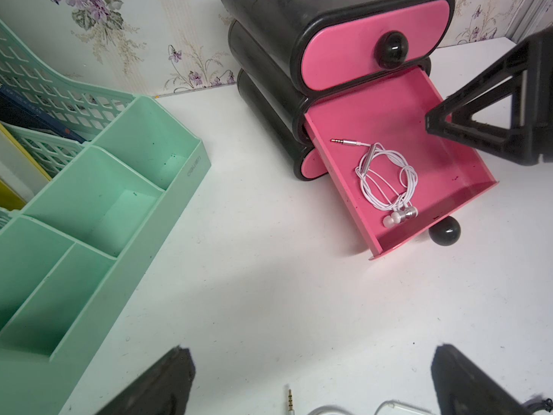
[request] My fingers need to get to the dark blue book. Left or right, up or down, forward or back, by how much each in mm? Return JSON. Count right and up and forward as positive.
[reply] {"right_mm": -326, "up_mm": 49, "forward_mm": 240}
